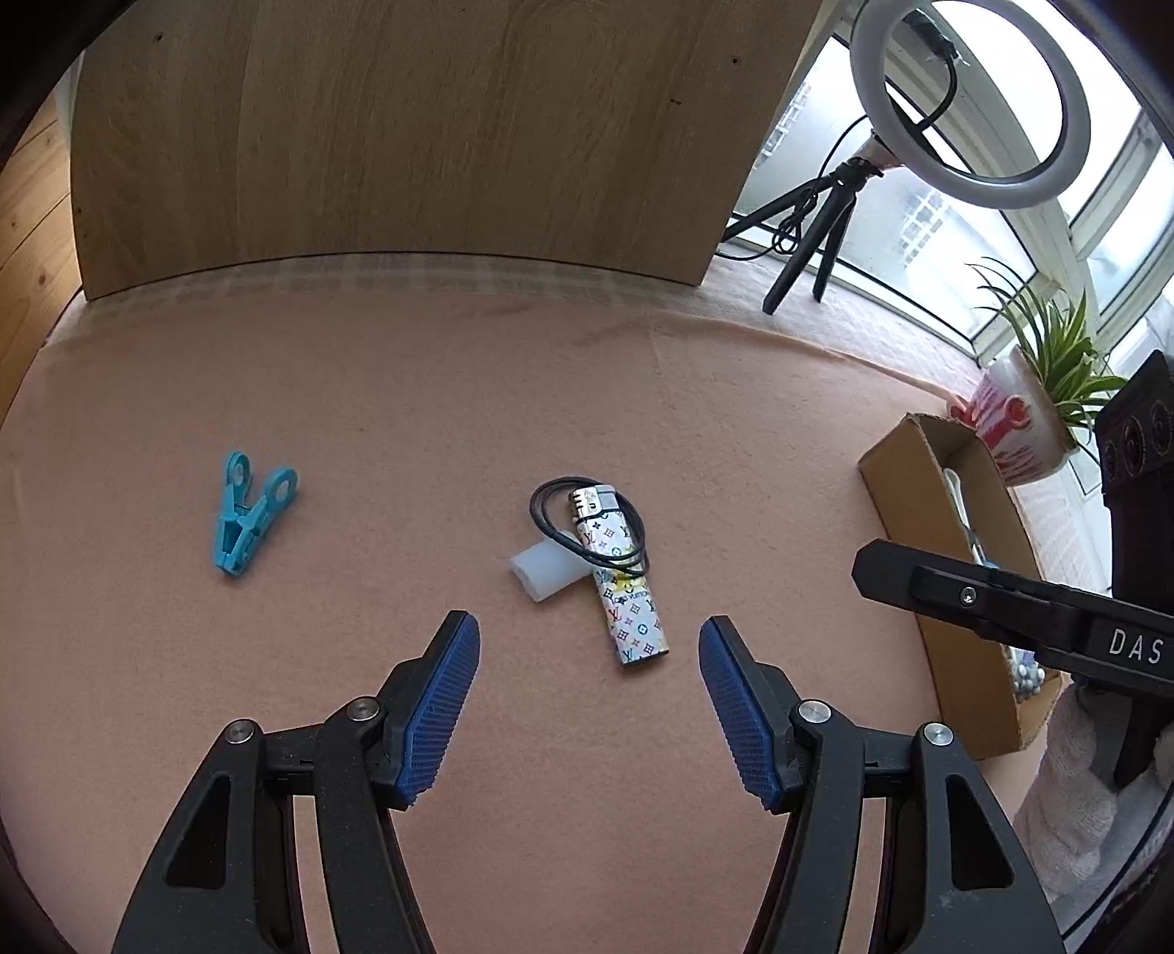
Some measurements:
Which direction would be a mistaken instruction for sliding from the light blue clip over to the patterned white lighter in this image, right or left?
Options: left | right
left
Suppose the light blue clip gets packed so it sits right over the patterned white lighter. In the photo, does the light blue clip move right or left?
Options: left | right
right
Which way does the wooden board at 332,170 travel if it's shoved inward, toward the photo's middle, left or right?
Options: left | right
right
